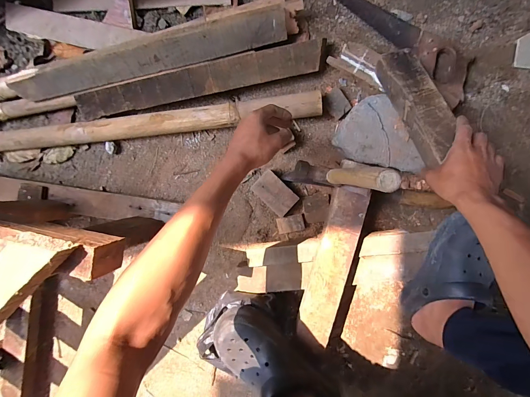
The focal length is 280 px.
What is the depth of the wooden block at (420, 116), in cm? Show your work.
Endpoints: (385, 53), (444, 159)
Physical size ~ 20.8 cm
Apparent size = sqrt((444 - 385)**2 + (159 - 53)**2) = 121 px
Distance = focal length * physical size / apparent size = 280 * 20.8 / 121 = 48.1 cm
